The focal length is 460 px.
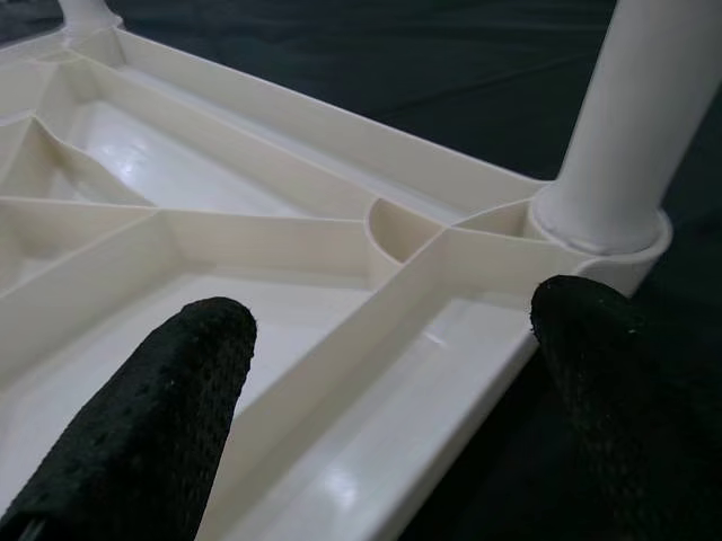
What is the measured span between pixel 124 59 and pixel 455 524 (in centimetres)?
45.0

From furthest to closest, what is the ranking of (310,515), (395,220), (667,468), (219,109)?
(219,109) > (395,220) > (310,515) > (667,468)

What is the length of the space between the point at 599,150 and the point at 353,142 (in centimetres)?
13.9

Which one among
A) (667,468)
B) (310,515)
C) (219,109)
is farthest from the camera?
(219,109)

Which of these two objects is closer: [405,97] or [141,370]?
[141,370]

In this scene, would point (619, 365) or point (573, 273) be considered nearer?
point (619, 365)

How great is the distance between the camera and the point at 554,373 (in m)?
0.093

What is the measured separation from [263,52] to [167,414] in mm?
425

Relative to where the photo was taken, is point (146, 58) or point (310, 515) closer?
point (310, 515)

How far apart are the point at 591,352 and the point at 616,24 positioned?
11.9cm

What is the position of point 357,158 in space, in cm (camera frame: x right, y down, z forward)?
(-0.6, -6.5, 26.2)

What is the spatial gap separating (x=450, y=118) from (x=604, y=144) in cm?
17.3

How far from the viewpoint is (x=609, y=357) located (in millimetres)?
73

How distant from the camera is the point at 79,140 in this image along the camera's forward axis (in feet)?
1.011

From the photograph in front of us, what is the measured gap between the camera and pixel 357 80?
36.0 centimetres

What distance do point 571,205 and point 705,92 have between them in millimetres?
53

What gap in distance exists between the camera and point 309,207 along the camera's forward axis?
9.43 inches

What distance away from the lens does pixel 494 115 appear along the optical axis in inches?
12.52

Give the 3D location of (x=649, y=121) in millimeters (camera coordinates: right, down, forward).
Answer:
(88, -47, 143)

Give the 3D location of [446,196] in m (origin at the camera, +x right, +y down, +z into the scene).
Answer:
(0.040, -0.038, 0.233)

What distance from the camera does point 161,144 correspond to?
0.299 metres

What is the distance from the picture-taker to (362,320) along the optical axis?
171 millimetres

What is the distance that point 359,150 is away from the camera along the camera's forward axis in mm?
259
